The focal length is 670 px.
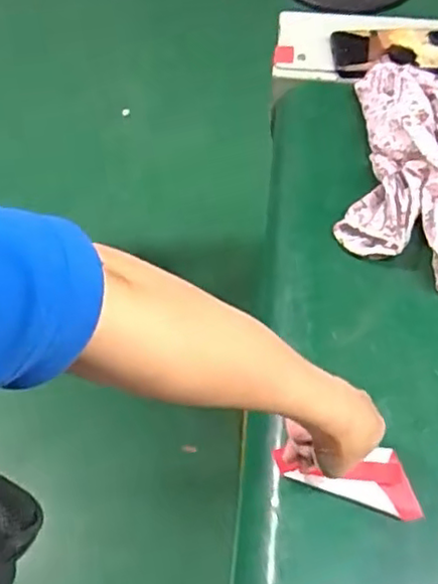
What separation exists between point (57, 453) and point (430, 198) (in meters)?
0.860

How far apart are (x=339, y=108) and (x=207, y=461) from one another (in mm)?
736

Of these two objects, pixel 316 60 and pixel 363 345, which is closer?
pixel 363 345

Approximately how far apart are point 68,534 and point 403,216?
883 mm

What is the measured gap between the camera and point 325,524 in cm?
49.1

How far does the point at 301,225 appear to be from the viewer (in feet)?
2.154

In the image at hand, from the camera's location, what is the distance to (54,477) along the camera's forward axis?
4.013 feet

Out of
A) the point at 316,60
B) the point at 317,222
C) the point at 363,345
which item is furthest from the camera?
the point at 316,60

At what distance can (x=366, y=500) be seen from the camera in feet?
1.628

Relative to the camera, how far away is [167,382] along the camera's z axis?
307mm

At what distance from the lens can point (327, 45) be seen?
778 mm

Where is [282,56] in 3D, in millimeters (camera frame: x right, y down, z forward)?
(76, -279, 787)

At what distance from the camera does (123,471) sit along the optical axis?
1239 mm

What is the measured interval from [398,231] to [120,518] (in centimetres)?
83.3

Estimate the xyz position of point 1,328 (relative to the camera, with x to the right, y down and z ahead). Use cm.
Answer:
(-7.9, 1.3, 24.9)

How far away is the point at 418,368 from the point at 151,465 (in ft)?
2.564

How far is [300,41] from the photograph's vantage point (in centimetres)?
78.8

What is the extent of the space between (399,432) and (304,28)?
503 mm

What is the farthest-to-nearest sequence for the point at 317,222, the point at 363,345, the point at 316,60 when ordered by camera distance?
1. the point at 316,60
2. the point at 317,222
3. the point at 363,345

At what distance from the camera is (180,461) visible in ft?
4.075

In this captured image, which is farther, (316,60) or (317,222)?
(316,60)

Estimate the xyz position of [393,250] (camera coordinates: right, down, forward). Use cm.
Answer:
(15.9, -3.8, 60.7)
